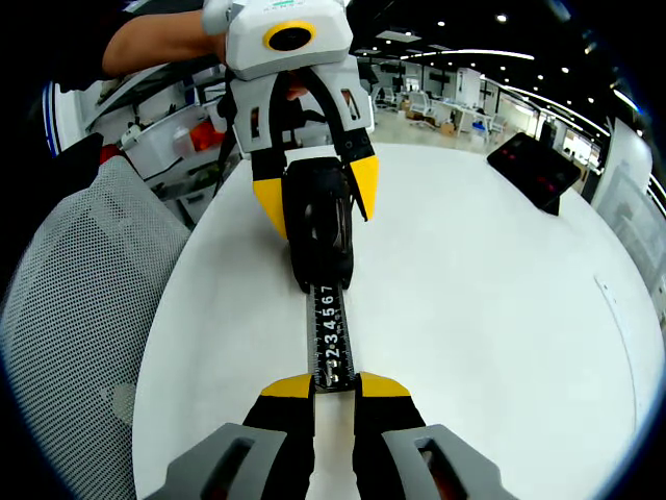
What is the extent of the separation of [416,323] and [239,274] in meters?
0.155

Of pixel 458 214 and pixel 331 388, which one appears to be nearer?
pixel 331 388

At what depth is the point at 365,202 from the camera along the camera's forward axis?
6.19 inches

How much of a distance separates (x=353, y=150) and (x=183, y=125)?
3.680 ft

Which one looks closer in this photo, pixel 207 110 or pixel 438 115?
pixel 207 110

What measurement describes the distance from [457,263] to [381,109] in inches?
205.10

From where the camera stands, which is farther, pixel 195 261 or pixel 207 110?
pixel 207 110

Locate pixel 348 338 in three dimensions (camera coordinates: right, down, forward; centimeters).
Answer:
(0.8, 4.5, 13.2)

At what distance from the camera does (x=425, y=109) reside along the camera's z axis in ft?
10.703

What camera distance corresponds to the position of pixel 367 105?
12.4 cm

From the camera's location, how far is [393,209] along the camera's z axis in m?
0.245

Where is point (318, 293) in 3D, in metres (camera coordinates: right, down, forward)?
(-0.011, 0.019, 0.156)

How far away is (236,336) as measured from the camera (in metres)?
0.145

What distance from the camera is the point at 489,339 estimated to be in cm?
13.1

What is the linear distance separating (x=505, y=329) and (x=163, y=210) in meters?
0.390

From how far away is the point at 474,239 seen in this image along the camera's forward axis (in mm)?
208

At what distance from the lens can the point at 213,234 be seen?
0.233m
